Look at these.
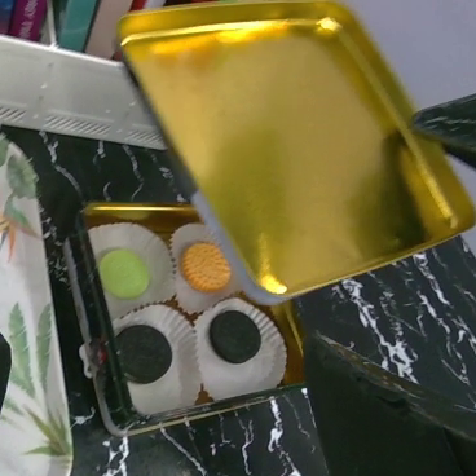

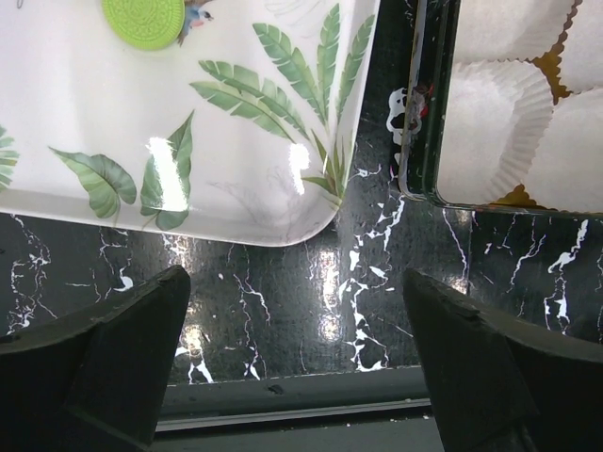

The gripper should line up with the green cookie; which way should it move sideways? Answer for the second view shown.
Left

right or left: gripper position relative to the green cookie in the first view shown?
Right

